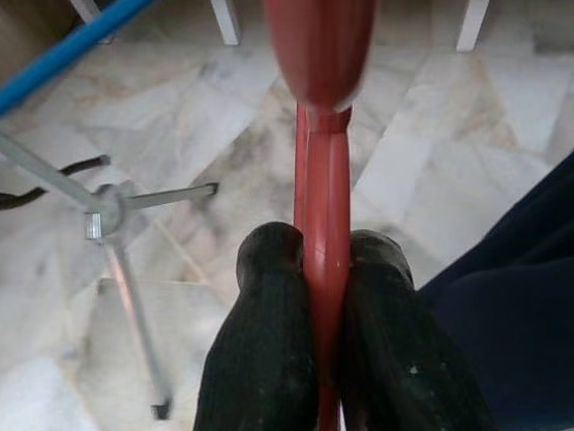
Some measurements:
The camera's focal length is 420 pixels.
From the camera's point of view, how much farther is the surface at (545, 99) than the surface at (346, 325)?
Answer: Behind the surface at (346, 325), at a greater camera distance, sits the surface at (545, 99), by 78.2 cm.
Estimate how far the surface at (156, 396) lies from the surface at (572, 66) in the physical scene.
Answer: The actual distance between the surface at (572, 66) and the surface at (156, 396) is close to 103.6 cm.
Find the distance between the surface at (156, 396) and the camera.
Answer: The distance between the camera and the surface at (156, 396) comes out to 72.0 cm.
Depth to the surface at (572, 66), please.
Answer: The surface at (572, 66) appears at a camera distance of 87.3 cm.
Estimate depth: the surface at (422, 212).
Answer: The z-distance from the camera to the surface at (422, 212) is 80.7 cm.
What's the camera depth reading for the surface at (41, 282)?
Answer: The distance between the lens and the surface at (41, 282) is 91.6 cm.
